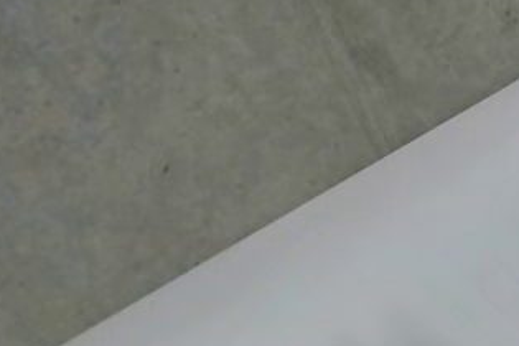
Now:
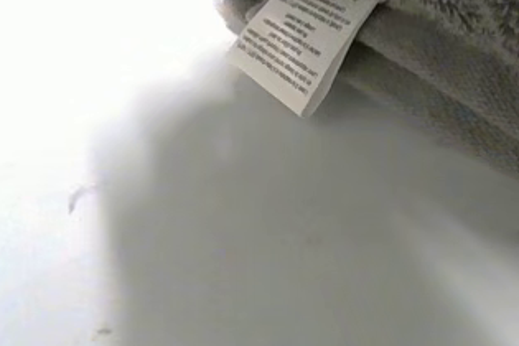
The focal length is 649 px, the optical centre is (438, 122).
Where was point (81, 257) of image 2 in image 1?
out of view
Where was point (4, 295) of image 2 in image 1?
out of view
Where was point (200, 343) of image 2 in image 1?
out of view
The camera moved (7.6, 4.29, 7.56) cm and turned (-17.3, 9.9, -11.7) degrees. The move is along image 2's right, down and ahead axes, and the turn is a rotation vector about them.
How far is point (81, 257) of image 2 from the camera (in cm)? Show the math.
In image 1: out of view, so can't triangulate
Depth ≈ 28.5 cm
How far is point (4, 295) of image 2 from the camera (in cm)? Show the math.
In image 1: out of view, so can't triangulate
Depth ≈ 27.4 cm
